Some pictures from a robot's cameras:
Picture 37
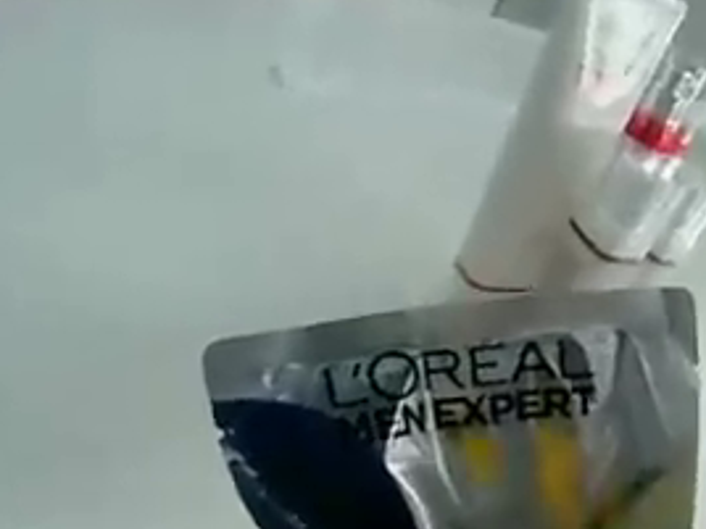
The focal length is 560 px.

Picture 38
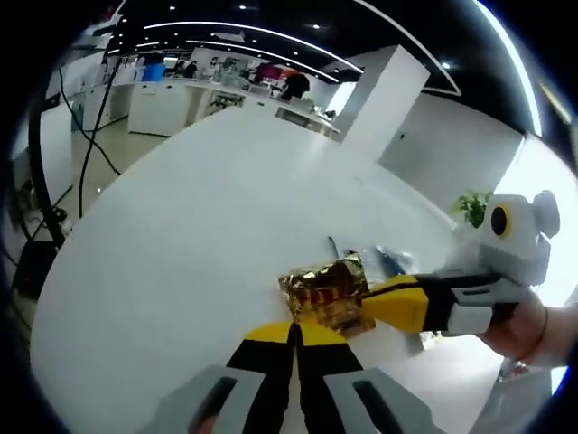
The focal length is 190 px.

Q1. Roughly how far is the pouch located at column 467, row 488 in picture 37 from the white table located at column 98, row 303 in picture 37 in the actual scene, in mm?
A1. Roughly 192 millimetres.

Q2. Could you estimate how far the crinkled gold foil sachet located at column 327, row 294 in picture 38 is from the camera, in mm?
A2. Roughly 128 millimetres.

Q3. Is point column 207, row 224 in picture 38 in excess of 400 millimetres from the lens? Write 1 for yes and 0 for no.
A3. 0

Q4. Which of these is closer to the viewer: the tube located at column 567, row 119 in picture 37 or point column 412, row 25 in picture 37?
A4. The tube located at column 567, row 119 in picture 37.

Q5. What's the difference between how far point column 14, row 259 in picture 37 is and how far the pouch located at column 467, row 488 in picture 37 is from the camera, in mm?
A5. Roughly 135 millimetres.

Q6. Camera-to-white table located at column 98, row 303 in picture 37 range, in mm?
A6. Roughly 240 millimetres.

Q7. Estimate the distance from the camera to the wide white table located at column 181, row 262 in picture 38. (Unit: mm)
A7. Roughly 122 millimetres.

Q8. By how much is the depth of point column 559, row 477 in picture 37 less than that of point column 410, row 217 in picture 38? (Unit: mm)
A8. 362 millimetres.

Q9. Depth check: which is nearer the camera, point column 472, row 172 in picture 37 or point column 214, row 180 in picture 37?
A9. Point column 214, row 180 in picture 37.

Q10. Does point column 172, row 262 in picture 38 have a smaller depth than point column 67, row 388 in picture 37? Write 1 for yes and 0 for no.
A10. 1

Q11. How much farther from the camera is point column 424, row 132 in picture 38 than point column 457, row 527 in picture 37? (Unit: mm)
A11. 2175 millimetres.

